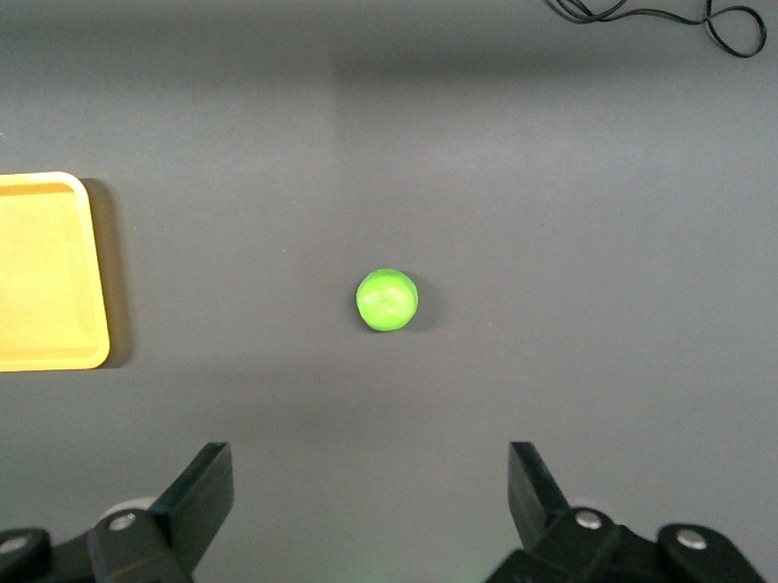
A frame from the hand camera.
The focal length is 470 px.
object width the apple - 0.08m
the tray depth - 0.65m
